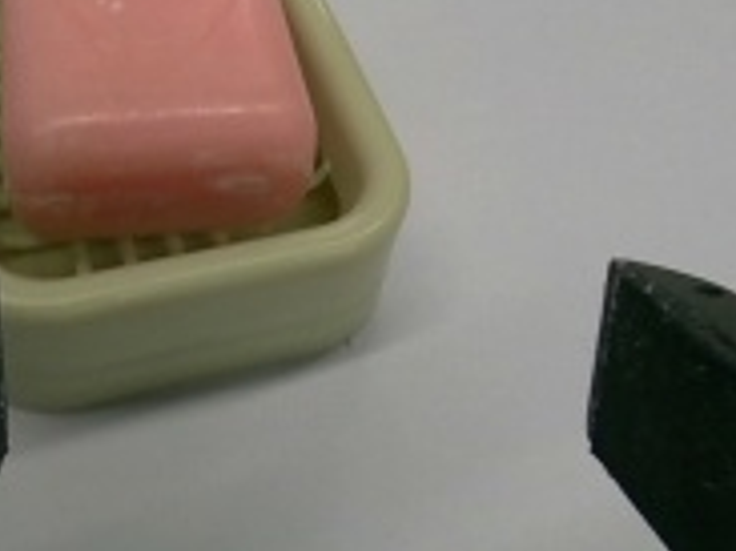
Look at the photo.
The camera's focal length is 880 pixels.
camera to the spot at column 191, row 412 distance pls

15.9 cm

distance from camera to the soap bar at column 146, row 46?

14.3 cm

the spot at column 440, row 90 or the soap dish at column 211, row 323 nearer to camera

the soap dish at column 211, row 323

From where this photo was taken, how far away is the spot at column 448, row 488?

16.3 cm

